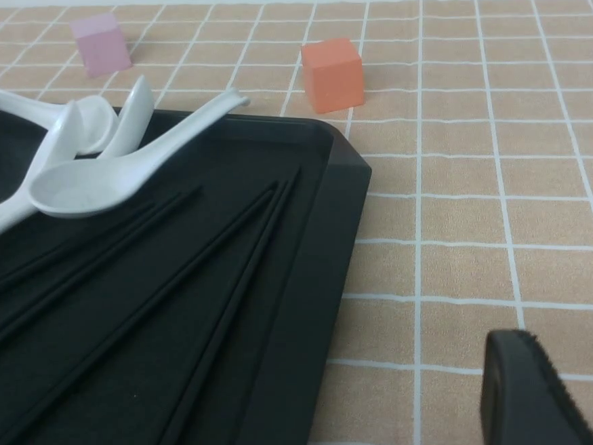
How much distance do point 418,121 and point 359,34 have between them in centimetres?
15.6

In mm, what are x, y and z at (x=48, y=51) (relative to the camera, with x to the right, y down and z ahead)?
(-226, -156, 581)

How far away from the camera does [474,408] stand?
255 millimetres

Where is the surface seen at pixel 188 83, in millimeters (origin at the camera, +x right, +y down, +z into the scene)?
(-89, -114, 514)

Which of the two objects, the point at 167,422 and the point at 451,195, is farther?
the point at 451,195

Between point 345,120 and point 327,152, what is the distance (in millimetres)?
55

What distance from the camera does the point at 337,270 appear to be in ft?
0.97

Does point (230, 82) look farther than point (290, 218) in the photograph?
Yes

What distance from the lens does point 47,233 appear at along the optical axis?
37.3 centimetres

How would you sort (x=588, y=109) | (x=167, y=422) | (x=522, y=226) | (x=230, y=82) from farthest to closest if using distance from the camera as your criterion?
1. (x=230, y=82)
2. (x=588, y=109)
3. (x=522, y=226)
4. (x=167, y=422)

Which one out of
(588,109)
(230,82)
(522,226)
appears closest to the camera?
(522,226)

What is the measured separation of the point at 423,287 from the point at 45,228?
22.6 cm

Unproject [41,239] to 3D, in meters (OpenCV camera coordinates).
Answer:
(-0.149, 0.010, 0.369)

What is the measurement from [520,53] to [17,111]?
380 mm

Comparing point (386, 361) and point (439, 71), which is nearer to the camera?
point (386, 361)

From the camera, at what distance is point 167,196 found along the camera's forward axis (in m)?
0.39

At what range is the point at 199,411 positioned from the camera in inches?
10.77

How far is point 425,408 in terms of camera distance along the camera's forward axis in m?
0.26

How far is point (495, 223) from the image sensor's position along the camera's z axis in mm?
340

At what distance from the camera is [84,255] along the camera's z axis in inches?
14.06

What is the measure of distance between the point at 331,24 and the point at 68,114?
273mm

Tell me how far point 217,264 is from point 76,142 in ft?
0.44

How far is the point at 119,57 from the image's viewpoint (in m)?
0.53
